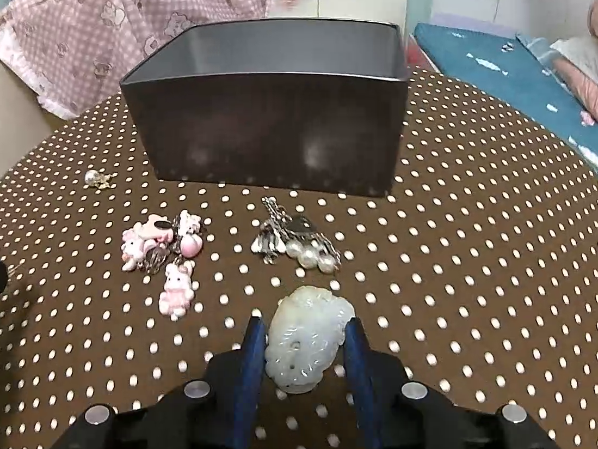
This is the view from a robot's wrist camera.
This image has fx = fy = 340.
In real life, the one that is shorter in length out of the dark metal box at (265, 118) and the pale jade pendant at (308, 336) is the pale jade pendant.
Toward the dark metal box at (265, 118), the pale jade pendant at (308, 336) must move in the image in this vertical direction: up.
